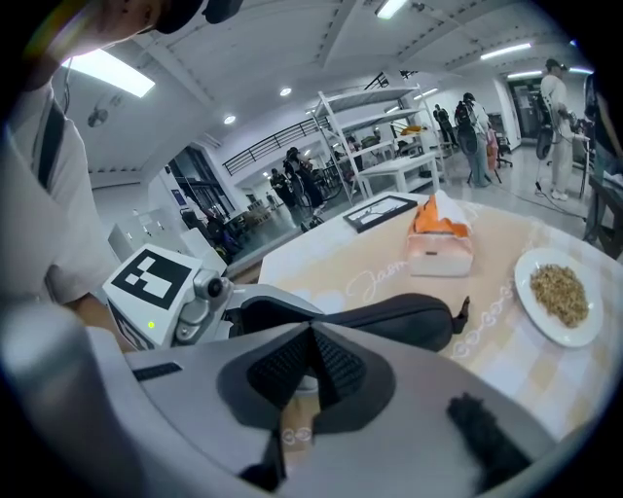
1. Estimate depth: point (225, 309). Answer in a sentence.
I'd say 12.3cm.
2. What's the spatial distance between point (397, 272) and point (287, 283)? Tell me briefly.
Just about 24.1cm.
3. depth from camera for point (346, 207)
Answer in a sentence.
Its depth is about 242.6cm.
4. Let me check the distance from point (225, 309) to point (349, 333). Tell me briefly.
Somewhere around 11.5cm.
